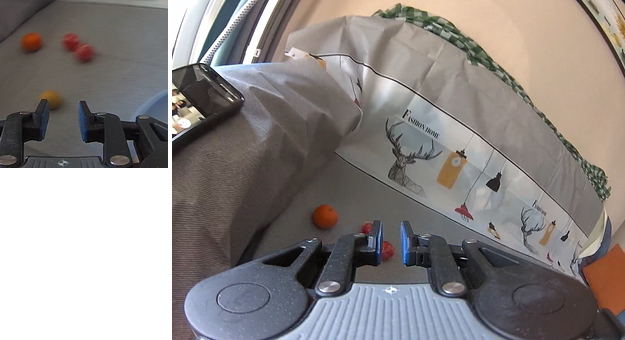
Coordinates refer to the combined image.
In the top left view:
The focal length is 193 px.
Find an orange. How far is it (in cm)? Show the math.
Position in the image: (32, 40)
Opposite edges: (21, 42), (42, 42)
Size in the image = 42 - 21 = 21 px
Real size ≈ 4.1 cm
Distance from the camera = focal length × real size / size in the image = 193 × 4.1 / 21 = 37.7 cm
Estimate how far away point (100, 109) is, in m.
0.251
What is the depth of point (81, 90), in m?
0.283
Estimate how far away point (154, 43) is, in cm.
33.5
